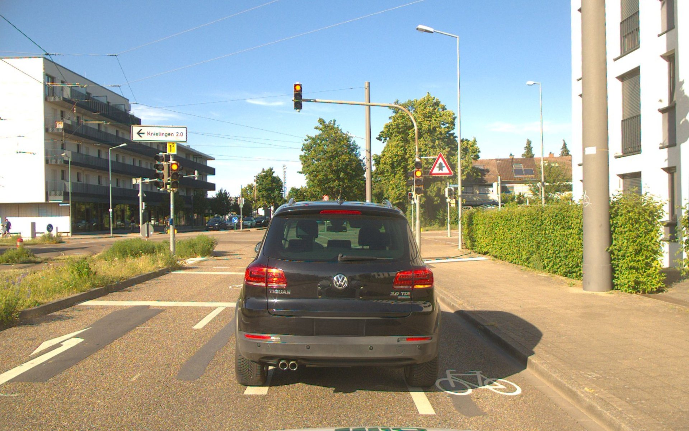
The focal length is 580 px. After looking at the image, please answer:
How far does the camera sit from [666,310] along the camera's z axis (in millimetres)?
8431

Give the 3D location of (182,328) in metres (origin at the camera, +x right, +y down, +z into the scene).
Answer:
(-2.30, 1.52, 7.95)

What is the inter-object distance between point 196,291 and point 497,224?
10624 mm

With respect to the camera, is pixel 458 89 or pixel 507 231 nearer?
pixel 507 231

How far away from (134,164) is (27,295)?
72940 millimetres

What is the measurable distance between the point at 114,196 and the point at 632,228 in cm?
6501

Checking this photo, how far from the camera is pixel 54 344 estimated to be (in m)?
6.81

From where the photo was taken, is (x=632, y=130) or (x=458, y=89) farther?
(x=458, y=89)

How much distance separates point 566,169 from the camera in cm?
6264

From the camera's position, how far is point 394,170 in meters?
50.7

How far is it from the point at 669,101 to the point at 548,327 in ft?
35.0

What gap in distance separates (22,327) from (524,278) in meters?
9.86

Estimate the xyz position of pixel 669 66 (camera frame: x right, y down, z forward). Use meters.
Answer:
(8.49, -3.67, 15.40)

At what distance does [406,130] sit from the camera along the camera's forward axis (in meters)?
51.6

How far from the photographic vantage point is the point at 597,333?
7035 millimetres

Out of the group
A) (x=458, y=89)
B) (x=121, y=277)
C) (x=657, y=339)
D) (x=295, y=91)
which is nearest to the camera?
(x=657, y=339)

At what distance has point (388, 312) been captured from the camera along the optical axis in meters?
4.66

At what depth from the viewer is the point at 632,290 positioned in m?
10.7

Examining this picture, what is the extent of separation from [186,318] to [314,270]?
4.66 metres

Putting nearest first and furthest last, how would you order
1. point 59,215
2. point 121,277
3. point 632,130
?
point 121,277
point 632,130
point 59,215

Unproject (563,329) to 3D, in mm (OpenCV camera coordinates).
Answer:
(2715, 1430, 7379)

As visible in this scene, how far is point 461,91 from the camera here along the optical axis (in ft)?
77.9

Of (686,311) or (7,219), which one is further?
(7,219)
